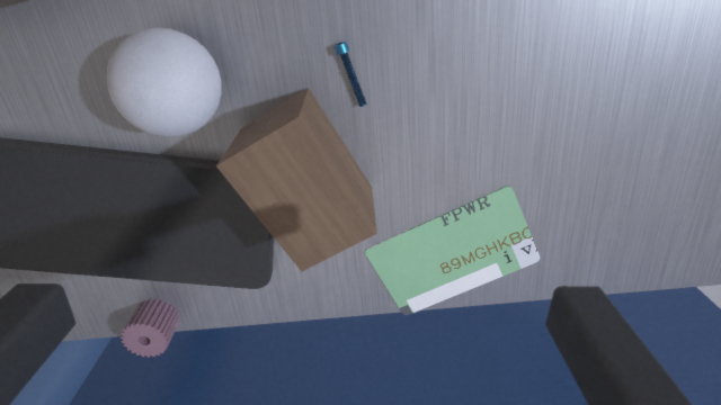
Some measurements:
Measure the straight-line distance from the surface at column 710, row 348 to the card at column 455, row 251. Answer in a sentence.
distance from the surface at column 710, row 348 to the card at column 455, row 251 is roughly 65.2 centimetres

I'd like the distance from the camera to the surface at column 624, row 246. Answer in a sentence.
From the viewpoint of this photo, the surface at column 624, row 246 is 25.1 centimetres away.

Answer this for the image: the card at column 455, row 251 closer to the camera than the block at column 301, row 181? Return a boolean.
false

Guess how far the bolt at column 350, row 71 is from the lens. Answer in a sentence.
From where the picture was taken, the bolt at column 350, row 71 is about 19.8 centimetres away.

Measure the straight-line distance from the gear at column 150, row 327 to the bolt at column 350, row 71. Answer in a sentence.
The segment joining the gear at column 150, row 327 and the bolt at column 350, row 71 has a length of 17.4 centimetres.

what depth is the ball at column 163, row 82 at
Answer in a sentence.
The camera's distance to the ball at column 163, row 82 comes out to 16.3 centimetres.

